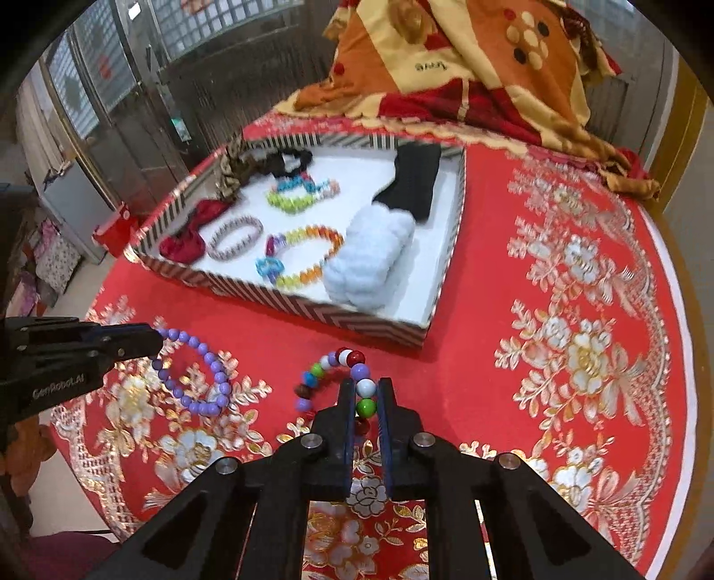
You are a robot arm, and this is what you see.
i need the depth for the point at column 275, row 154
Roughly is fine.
30 cm
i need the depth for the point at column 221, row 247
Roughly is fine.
26 cm
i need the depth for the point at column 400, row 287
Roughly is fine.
21 cm
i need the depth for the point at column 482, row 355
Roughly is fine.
18 cm
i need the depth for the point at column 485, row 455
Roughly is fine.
15 cm
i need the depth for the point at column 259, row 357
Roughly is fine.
20 cm
